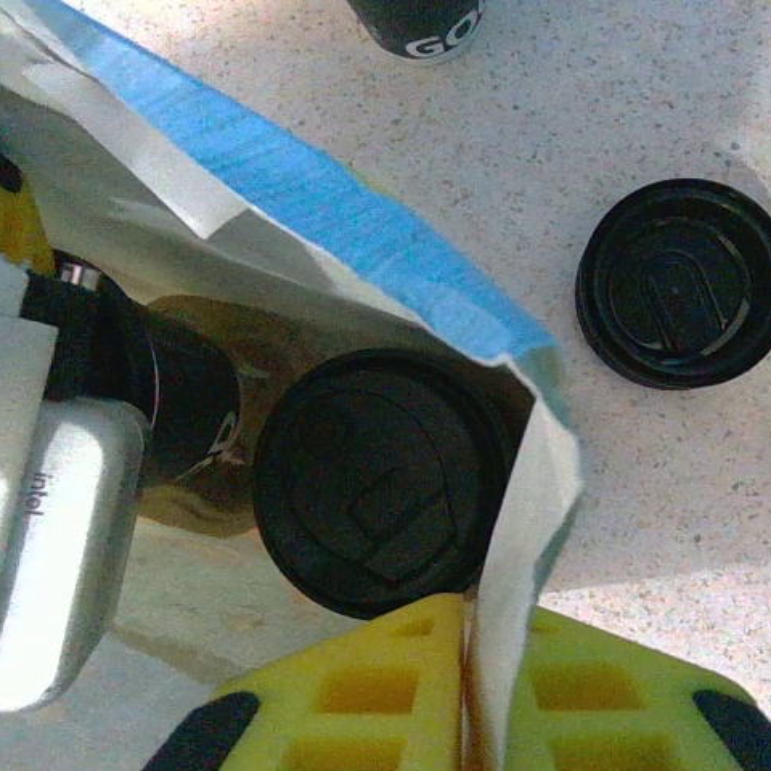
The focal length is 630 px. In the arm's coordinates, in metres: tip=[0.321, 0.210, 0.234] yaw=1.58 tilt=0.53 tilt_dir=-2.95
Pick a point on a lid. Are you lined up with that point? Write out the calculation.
Lid: pixel (686, 277)
Spot straight below the gripper: (504, 526)
Error right in the picture ≈ 0.079 m
Error up in the picture ≈ 0.097 m
Picture right, in the arm's axes = (cos(yaw), sin(yaw)) = (cos(1.58), sin(1.58)) = (-0.009, 1.000)
Picture up, in the arm's axes = (-sin(yaw), cos(yaw)) = (-1.000, -0.009)
Move = error right · picture right + error up · picture up = 0.079 · (-0.009, 1.000) + 0.097 · (-1.000, -0.009) = (-0.098, 0.078) m
New position = tip + move = (0.321, 0.210) + (-0.098, 0.078) = (0.223, 0.288) m
Distance to move = √((-0.098)² + 0.078²) = 0.125 m
Lined up (within 0.02 m)? 0.125 ≥ 0.02, so no
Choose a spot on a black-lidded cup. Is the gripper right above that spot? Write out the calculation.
Black-lidded cup: pixel (418, 31)
Spot straight below the gripper: (504, 526)
Error right in the picture ≈ -0.040 m
Error up in the picture ≈ 0.215 m
Picture right, in the arm's axes = (cos(yaw), sin(yaw)) = (cos(1.58), sin(1.58)) = (-0.009, 1.000)
Picture up, in the arm's axes = (-sin(yaw), cos(yaw)) = (-1.000, -0.009)
Move = error right · picture right + error up · picture up = -0.040 · (-0.009, 1.000) + 0.215 · (-1.000, -0.009) = (-0.215, -0.042) m
New position = tip + move = (0.321, 0.210) + (-0.215, -0.042) = (0.106, 0.168) m
Distance to move = √((-0.215)² + (-0.042)²) = 0.219 m
Lined up (within 0.02 m)? 0.219 ≥ 0.02, so no
